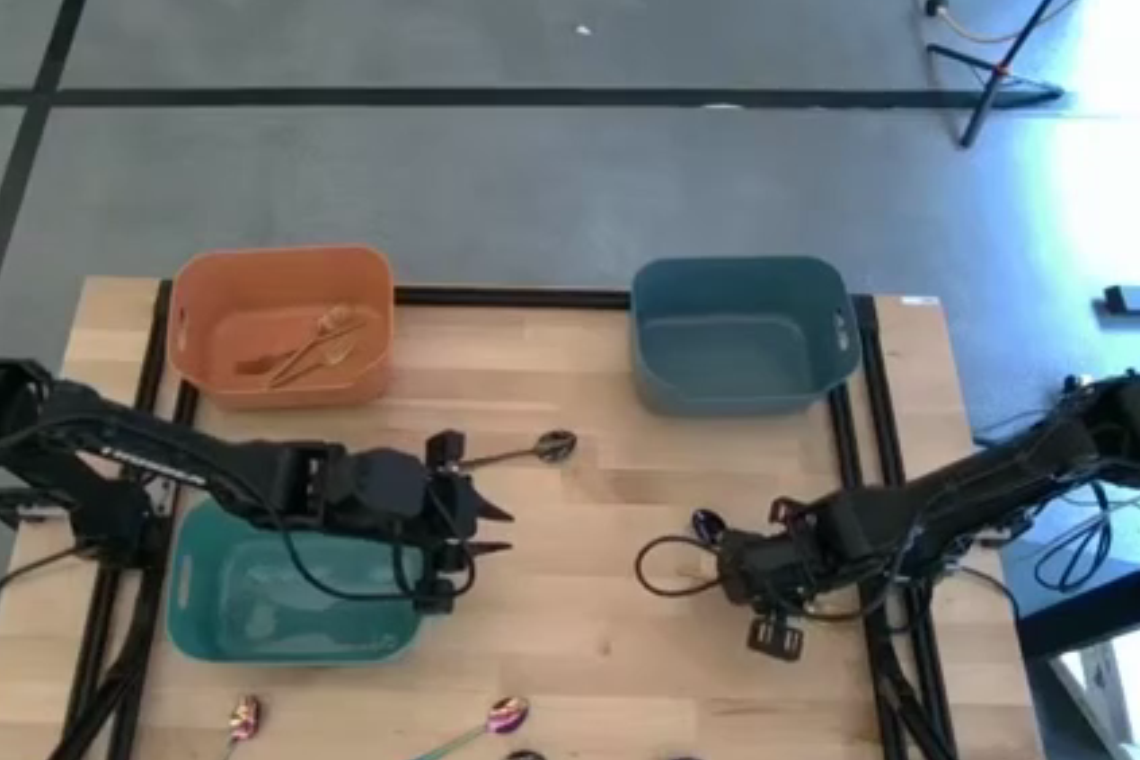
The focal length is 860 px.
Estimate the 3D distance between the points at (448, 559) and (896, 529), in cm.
41.1
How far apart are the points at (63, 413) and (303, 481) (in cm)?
20.3
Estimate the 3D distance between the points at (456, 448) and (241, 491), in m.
0.216
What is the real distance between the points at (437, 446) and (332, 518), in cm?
13.5
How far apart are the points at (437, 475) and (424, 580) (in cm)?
11.2
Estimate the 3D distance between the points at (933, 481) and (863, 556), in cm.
9.0
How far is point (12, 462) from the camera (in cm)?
69.0
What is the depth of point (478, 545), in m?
0.865
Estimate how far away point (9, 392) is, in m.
0.704
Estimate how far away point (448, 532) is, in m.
0.777
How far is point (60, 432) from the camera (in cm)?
66.9
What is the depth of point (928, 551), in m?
0.889
